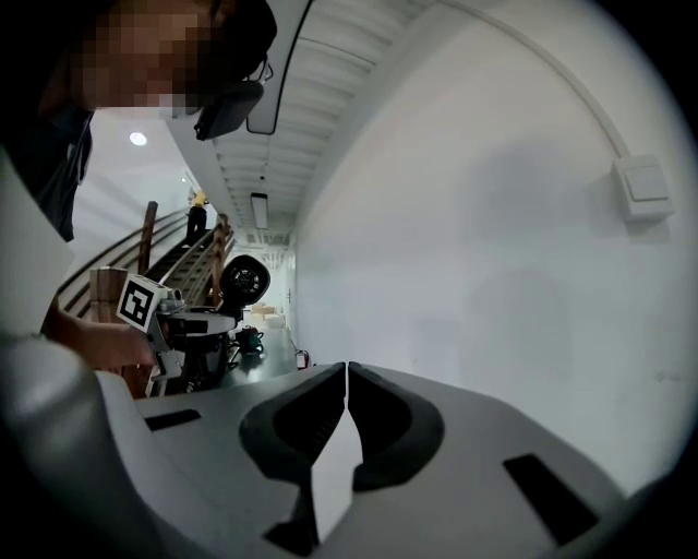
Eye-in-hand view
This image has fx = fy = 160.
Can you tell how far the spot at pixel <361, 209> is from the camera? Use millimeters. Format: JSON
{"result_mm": 830}
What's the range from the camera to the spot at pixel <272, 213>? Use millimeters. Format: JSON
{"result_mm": 2883}
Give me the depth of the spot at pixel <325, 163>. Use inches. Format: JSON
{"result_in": 54.9}
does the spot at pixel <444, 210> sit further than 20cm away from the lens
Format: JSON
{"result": true}
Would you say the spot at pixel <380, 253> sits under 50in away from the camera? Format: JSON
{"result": true}
